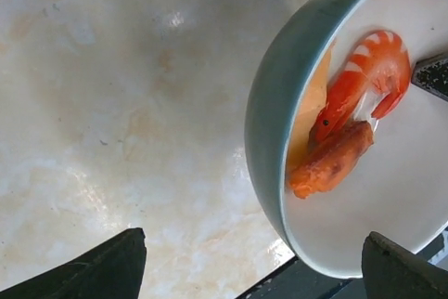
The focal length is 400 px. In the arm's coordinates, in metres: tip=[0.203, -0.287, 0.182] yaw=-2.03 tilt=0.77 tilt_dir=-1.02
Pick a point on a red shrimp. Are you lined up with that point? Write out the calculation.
Red shrimp: at (369, 66)
Going straight down, the gripper lands at: (145, 168)
Error right in the image: about 0.098 m
Error up in the image: about 0.068 m
Image right, in the arm's axes = (cos(yaw), sin(yaw)) = (cos(-2.03), sin(-2.03)) = (-0.443, -0.896)
Image up, in the arm's axes = (-sin(yaw), cos(yaw)) = (0.896, -0.443)
Move = error right * image right + error up * image up = 0.098 * (-0.443, -0.896) + 0.068 * (0.896, -0.443) = (0.018, -0.118) m
Target = tip + move = (0.203, -0.287) + (0.018, -0.118) = (0.221, -0.405) m
Distance to move = sqrt(0.018^2 + (-0.118)^2) = 0.119 m
Lined up (within 0.02 m)? 0.119 >= 0.02, so no
